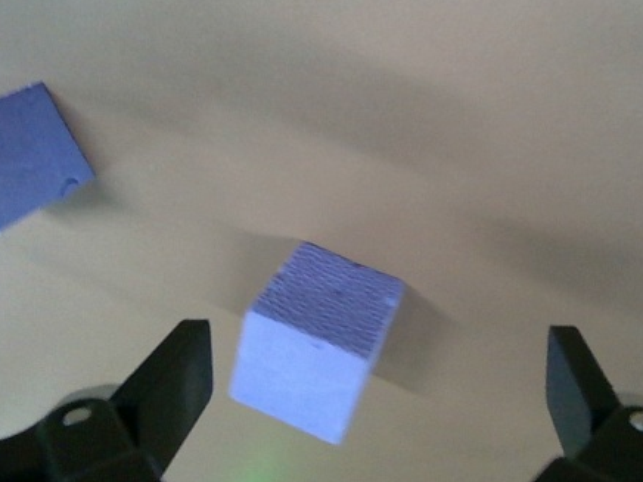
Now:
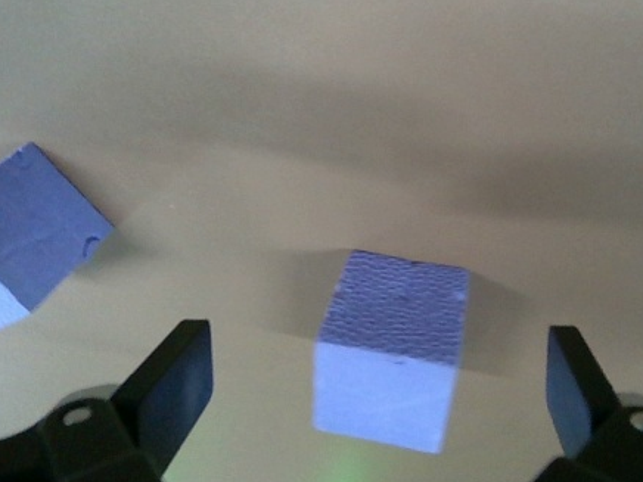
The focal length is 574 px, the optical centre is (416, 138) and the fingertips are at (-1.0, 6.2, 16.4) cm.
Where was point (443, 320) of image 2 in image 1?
[368, 319]
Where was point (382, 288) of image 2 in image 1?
[321, 279]
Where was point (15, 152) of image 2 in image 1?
[25, 87]
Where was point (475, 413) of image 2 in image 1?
[385, 424]
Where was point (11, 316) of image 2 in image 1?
out of view
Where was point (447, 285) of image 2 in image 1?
[381, 290]
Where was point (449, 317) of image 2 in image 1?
[374, 318]
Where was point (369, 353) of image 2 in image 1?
[293, 331]
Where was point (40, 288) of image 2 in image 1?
[14, 211]
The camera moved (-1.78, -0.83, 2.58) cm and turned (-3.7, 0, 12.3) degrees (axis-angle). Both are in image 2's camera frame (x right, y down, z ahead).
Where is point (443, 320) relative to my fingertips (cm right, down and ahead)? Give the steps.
Same point in image 1: (368, 319)
Lens distortion: small
Without the rotation = (368, 319) rotated by (3.7, 0, -12.3) degrees = (404, 285)
Parallax in x = 404 - 443 = -39 px
Pixels from centre = 404 - 416 = -12 px
Depth = (focal length * move right - pixels from centre * move ahead) / parallax = (574 * (-1.78) - (-12) * 2.58) / (-39) = (-1021.72 - (-30.96)) / (-39) = -990.76 / (-39) = 25.4 cm
Right of the camera = (x - centre x) * depth / focal length = (443 - 416) * 25.4 / 574 = 1.2 cm
Down from the camera = (y - centre y) * depth / focal length = (320 - 138) * 25.4 / 574 = 8.1 cm
Offset = (right, down, depth) - fingertips = (1.2, 8.1, 25.4) - (-1.0, 6.2, 16.4) = (2.2, 1.9, 9.0) cm
Between the fingers? no
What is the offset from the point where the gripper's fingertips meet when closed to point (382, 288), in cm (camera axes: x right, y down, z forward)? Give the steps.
Same point in image 1: (321, 279)
Lens distortion: small
Without the rotation = (321, 279) rotated by (3.7, 0, -12.3) degrees = (350, 257)
Parallax in x = 350 - 382 = -32 px
Pixels from centre = 350 - 416 = -66 px
Depth = (focal length * move right - pixels from centre * move ahead) / parallax = (574 * (-1.78) - (-66) * 2.58) / (-32) = (-1021.72 - (-170.28)) / (-32) = -851.44 / (-32) = 26.6 cm
Right of the camera = (x - centre x) * depth / focal length = (382 - 416) * 26.6 / 574 = -1.6 cm
Down from the camera = (y - centre y) * depth / focal length = (288 - 138) * 26.6 / 574 = 7.0 cm
Offset = (right, down, depth) - fingertips = (-1.6, 7.0, 26.6) - (-1.0, 6.2, 16.4) = (-0.6, 0.8, 10.2) cm
Between the fingers? no
